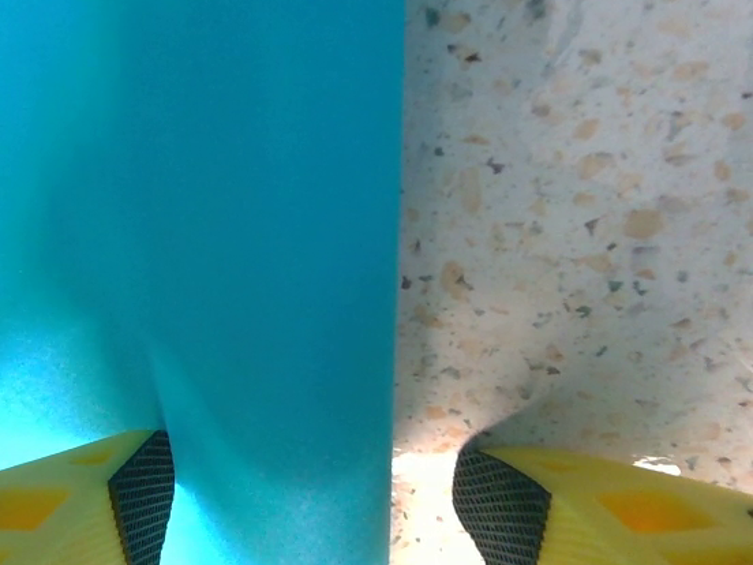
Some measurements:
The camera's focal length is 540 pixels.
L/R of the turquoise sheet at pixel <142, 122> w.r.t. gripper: left
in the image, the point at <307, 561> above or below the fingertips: below
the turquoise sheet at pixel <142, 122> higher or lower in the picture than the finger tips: higher
